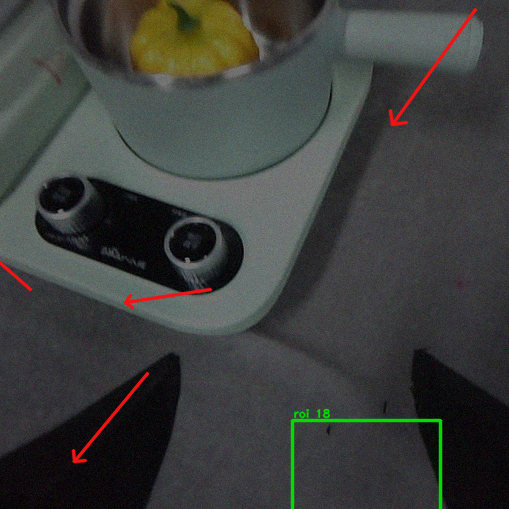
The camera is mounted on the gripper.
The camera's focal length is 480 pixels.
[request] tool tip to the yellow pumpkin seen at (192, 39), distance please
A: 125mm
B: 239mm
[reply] B
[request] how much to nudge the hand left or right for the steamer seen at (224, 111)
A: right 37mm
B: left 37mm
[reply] B
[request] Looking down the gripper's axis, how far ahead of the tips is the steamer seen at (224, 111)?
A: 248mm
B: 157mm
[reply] B
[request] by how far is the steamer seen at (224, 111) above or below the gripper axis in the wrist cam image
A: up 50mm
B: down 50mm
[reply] A
